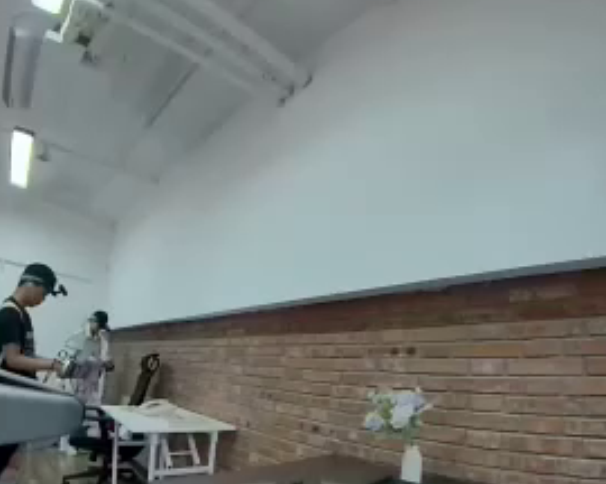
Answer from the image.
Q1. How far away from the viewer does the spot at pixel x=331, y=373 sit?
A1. 53.8in

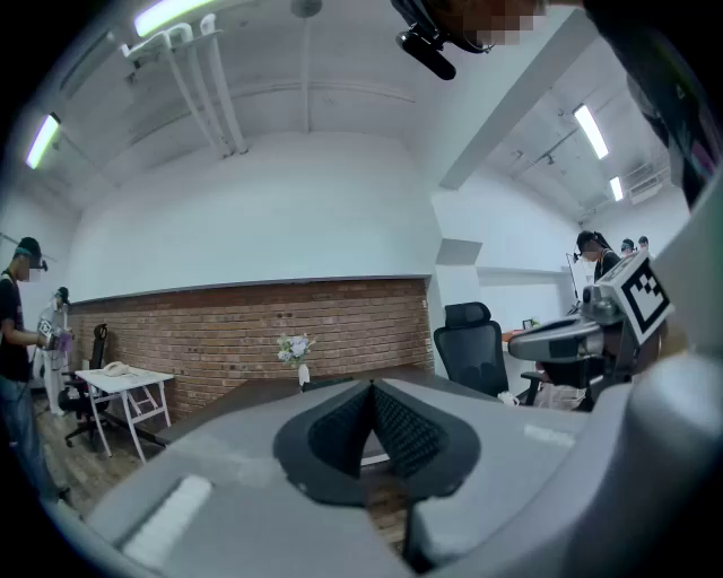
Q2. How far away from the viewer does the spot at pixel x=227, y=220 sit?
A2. 40.6in

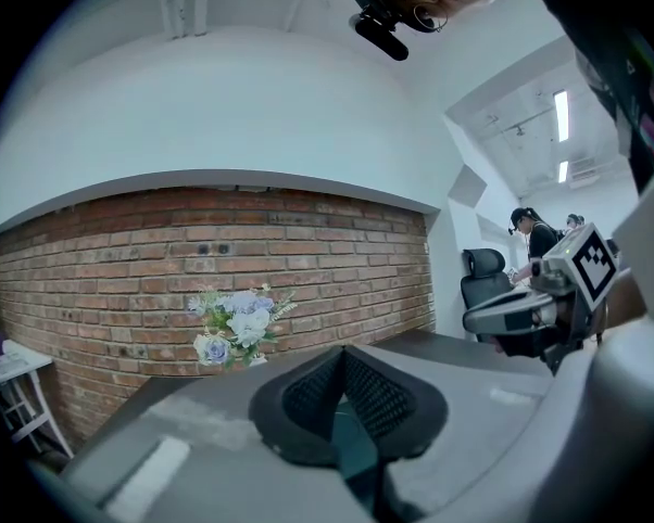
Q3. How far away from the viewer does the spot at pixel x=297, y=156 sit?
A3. 19.6in

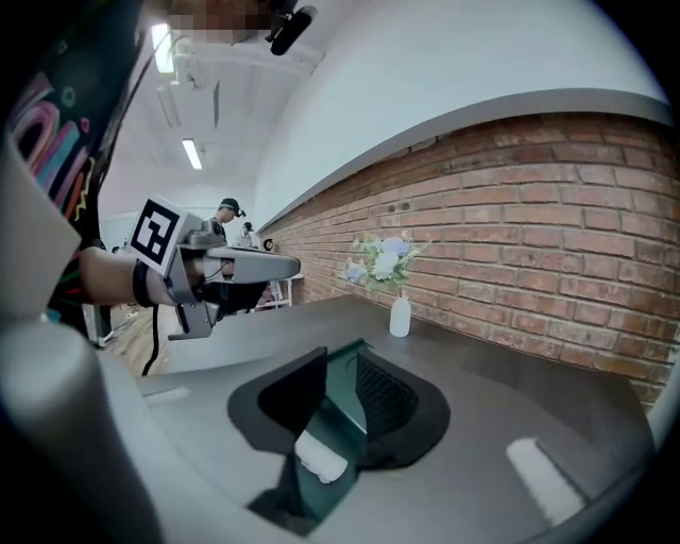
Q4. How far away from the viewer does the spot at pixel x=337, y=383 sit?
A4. 8.6in

